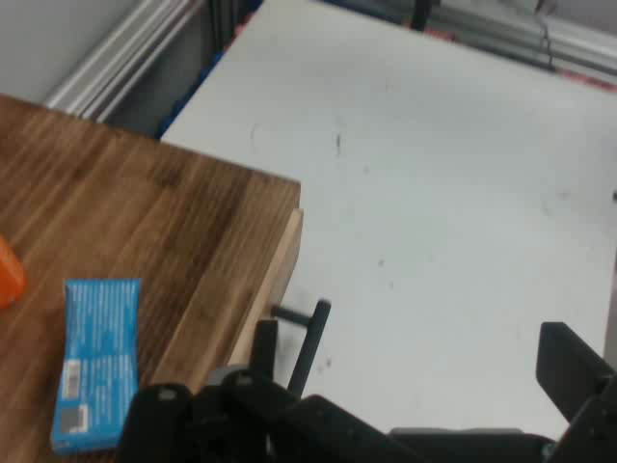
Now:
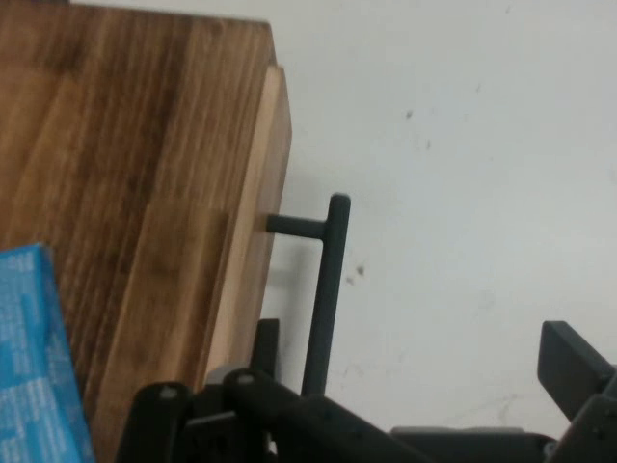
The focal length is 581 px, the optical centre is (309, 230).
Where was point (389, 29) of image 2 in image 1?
[375, 205]
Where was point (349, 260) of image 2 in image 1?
[321, 353]
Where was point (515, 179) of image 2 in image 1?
[446, 320]
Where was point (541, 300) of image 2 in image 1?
[453, 408]
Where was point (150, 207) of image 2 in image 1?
[204, 277]
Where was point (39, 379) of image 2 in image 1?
[126, 355]
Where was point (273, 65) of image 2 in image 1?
[297, 208]
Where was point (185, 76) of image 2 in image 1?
[242, 204]
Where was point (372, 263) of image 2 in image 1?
[338, 356]
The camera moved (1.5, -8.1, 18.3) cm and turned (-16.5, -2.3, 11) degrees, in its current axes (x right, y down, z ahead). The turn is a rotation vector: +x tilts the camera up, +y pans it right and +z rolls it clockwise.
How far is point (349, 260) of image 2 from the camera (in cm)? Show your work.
In image 1: (321, 353)
Lens distortion: small
Corrected for the turn = (321, 353) rotated by (16.5, 2.3, -11) degrees = (351, 178)
Parallax in y = 178 - 260 = -82 px
Pixels from centre = 178 - 230 = -52 px
Depth = (focal length · move down - pixels from centre · move ahead) / parallax = (581 · (-8.1) - (-52) · 18.3) / (-82) = (-4706.1 - (-951.6)) / (-82) = -3754.5 / (-82) = 45.8 cm
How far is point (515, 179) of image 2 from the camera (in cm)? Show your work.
In image 1: (446, 320)
Lens distortion: small
Corrected for the turn = (446, 320) rotated by (16.5, 2.3, -11) degrees = (470, 122)
Parallax in y = 122 - 179 = -57 px
Pixels from centre = 122 - 230 = -108 px
Depth = (focal length · move down - pixels from centre · move ahead) / parallax = (581 · (-8.1) - (-108) · 18.3) / (-57) = (-4706.1 - (-1976.4)) / (-57) = -2729.7 / (-57) = 47.9 cm
